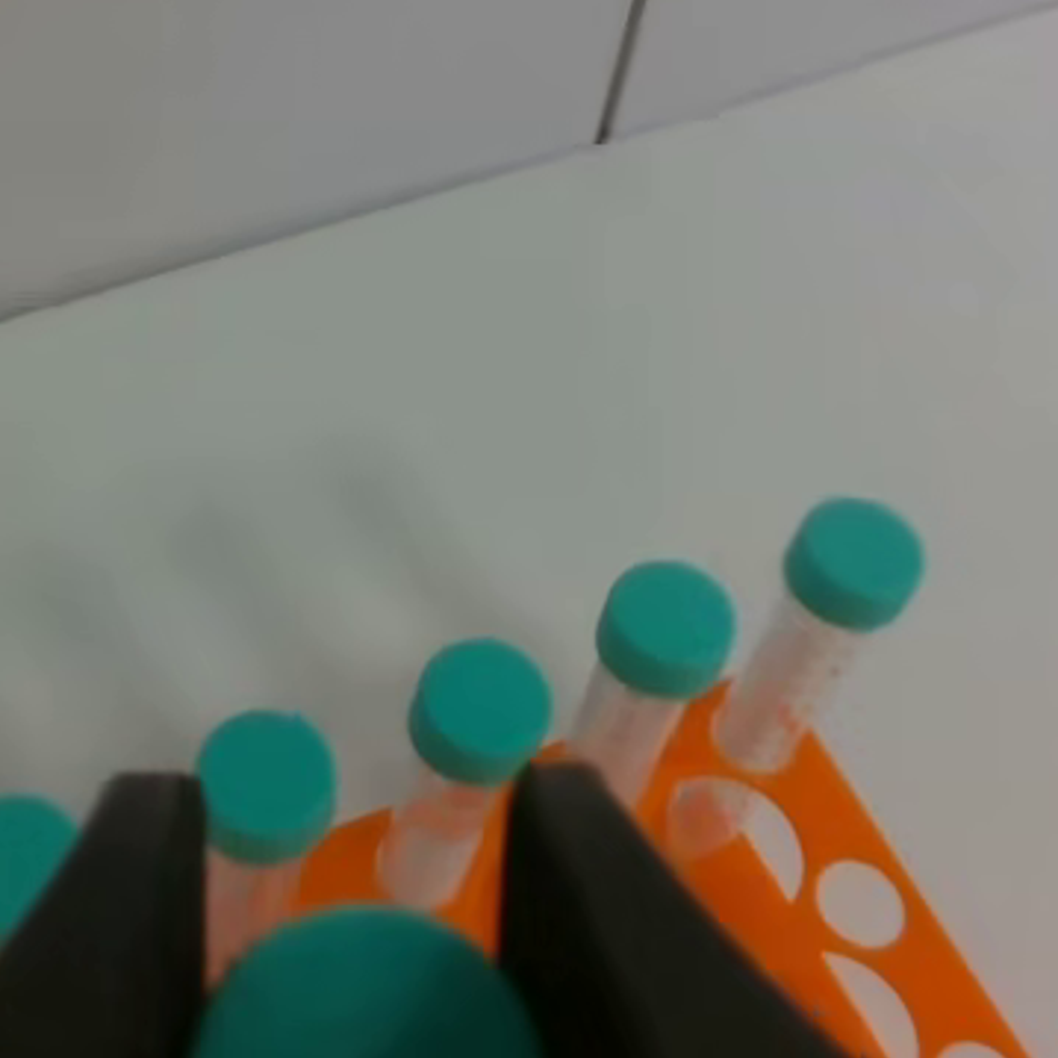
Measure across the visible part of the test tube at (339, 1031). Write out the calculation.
True span ≈ 1.8 cm
Edge pixels: (201, 1031), (531, 1031)
Span in the image = 531 - 201 = 330 px
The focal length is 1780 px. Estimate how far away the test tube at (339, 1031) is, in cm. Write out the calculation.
Depth = focal length * true span / span in the image = 1780 * 1.8 / 330 = 9.7 cm
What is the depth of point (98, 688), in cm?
34.4
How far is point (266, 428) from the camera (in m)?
0.387
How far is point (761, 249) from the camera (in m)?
0.439
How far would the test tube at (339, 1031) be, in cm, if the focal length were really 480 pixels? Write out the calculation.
Depth = focal length * true span / span in the image = 480 * 1.8 / 330 = 2.6 cm
